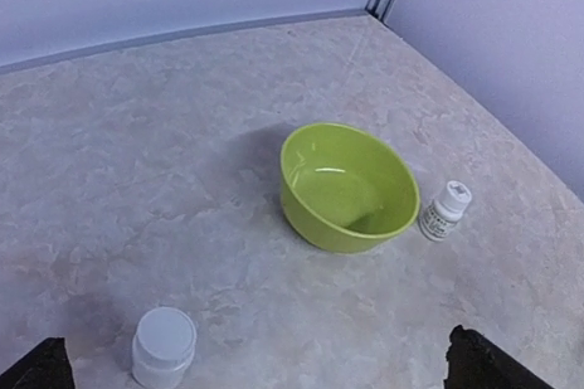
[request] After img = np.fliplr(img), which side of the round white cap located at <165, 332> is the small white bottle located at <444, 212> on, right or left?
[reply] left
[request] If you stood in front of the camera looking at it, would the small white bottle located at <444, 212> be on your left?
[reply] yes
